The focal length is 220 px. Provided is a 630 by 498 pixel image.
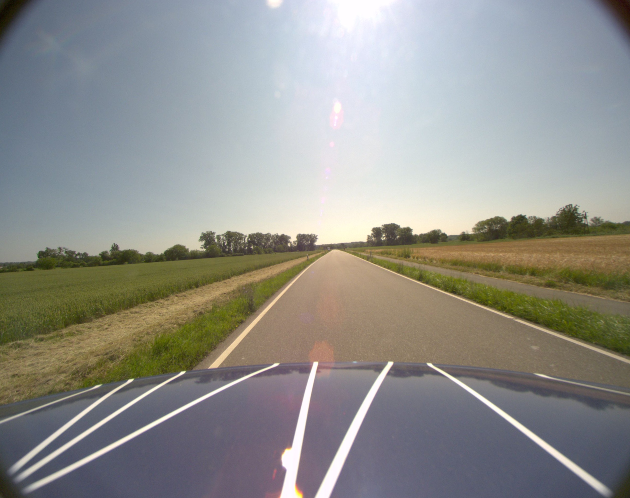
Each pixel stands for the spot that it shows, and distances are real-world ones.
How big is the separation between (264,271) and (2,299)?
17.3 meters

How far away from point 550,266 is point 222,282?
19.4 metres

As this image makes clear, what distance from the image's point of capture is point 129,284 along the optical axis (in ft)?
55.8

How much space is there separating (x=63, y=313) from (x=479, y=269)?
19.6 m

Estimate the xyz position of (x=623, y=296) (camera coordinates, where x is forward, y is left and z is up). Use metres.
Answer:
(6.61, -9.18, -1.35)

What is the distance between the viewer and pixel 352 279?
11407 mm

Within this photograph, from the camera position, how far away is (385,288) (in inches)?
344

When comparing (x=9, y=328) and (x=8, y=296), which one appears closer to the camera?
(x=9, y=328)

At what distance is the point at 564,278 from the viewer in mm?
8437

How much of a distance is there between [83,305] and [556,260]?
23.0 m

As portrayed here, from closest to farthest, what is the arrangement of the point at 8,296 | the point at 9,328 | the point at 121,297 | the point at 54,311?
1. the point at 9,328
2. the point at 54,311
3. the point at 121,297
4. the point at 8,296

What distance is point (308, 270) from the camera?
16.8 meters

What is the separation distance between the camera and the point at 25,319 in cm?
726

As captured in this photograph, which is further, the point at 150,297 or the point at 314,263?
the point at 314,263

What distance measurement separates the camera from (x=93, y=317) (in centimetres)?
874

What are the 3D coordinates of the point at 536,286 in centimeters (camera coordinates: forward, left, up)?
(851, -847, -136)

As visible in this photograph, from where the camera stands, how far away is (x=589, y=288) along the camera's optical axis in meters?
7.61

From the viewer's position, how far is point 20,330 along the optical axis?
6785 mm

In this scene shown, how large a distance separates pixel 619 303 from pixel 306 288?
9370 mm

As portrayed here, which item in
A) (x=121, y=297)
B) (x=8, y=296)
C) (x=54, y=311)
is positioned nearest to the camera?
(x=54, y=311)

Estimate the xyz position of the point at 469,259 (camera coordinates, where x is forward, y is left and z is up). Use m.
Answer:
(16.64, -11.52, -0.59)

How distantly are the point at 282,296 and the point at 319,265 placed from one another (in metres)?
12.9
